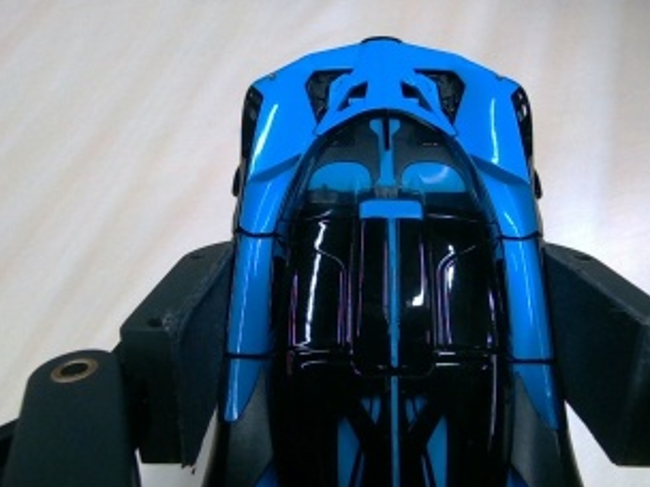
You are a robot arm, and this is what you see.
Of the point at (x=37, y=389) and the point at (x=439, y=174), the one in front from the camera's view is the point at (x=37, y=389).
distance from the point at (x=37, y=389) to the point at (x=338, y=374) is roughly 4 cm
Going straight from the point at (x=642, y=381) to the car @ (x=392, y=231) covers 4 cm.
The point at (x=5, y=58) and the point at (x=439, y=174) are 26 cm apart.
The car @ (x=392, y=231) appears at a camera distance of 8 cm.
